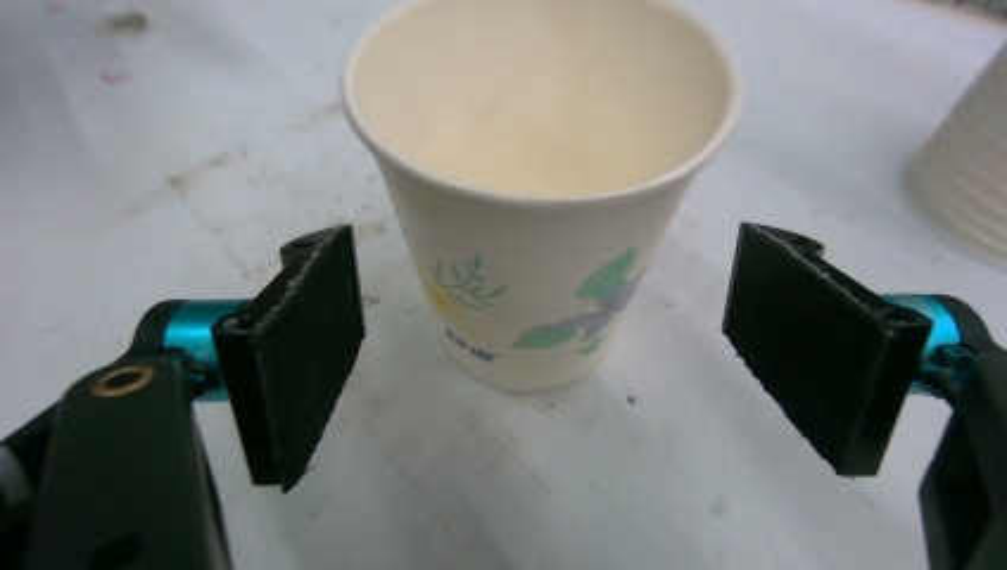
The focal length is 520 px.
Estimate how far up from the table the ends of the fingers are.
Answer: Around 3.6 centimetres
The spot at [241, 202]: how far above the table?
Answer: Around 0.0 centimetres
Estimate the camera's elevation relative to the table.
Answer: Around 12.8 centimetres
